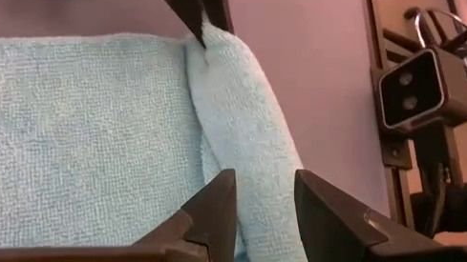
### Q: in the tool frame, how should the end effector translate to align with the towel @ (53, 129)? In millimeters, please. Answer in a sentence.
The in-plane displacement between the gripper axis and the towel @ (53, 129) amounts to 100 mm left and 5 mm up.

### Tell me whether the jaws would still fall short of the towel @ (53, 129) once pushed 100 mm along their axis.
no

